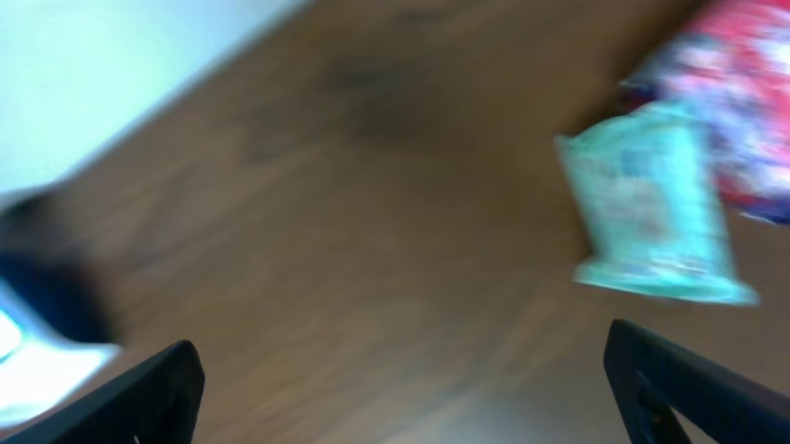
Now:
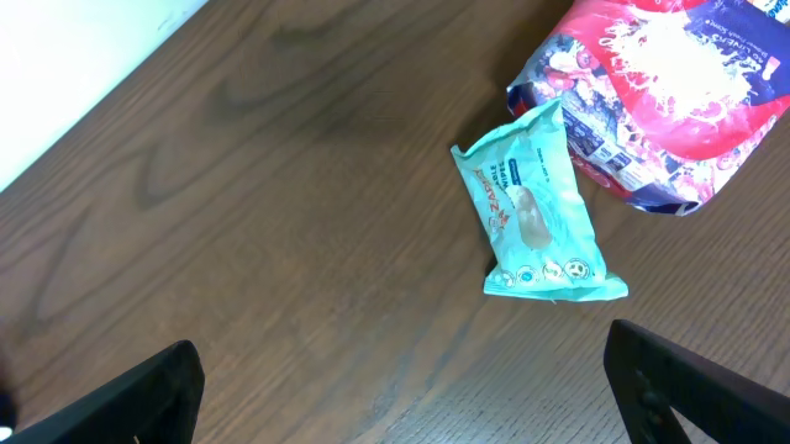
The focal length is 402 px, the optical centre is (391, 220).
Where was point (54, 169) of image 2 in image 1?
[166, 124]
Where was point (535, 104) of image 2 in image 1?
[654, 98]
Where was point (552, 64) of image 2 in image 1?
[680, 59]
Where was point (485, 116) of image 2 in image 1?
[593, 108]
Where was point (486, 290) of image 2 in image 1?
[581, 279]
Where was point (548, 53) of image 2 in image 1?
[675, 48]
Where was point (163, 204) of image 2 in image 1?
[263, 165]
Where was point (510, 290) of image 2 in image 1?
[611, 282]
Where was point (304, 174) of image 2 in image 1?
[403, 150]
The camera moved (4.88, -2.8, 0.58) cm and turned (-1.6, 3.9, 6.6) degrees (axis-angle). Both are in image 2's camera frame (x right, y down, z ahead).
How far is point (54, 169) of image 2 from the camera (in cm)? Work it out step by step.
Same point in image 1: (166, 124)
Lens distortion: small
Without the rotation = (166, 124) rotated by (1.6, -3.9, -6.6) degrees = (116, 137)
Parallax in x = 116 - 54 = 62 px
Pixels from centre = 116 - 391 = -275 px
Depth = (focal length * move right - pixels from centre * move ahead) / parallax = (402 * 4.88 - (-275) * 0.58) / 62 = (1961.76 - (-159.5)) / 62 = 2121.26 / 62 = 34.2 cm
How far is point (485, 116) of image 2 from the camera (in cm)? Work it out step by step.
Same point in image 1: (593, 108)
Lens distortion: small
Without the rotation = (593, 108) rotated by (1.6, -3.9, -6.6) degrees = (547, 79)
Parallax in x = 547 - 485 = 62 px
Pixels from centre = 547 - 391 = 156 px
Depth = (focal length * move right - pixels from centre * move ahead) / parallax = (402 * 4.88 - 156 * 0.58) / 62 = (1961.76 - 90.48) / 62 = 1871.28 / 62 = 30.2 cm
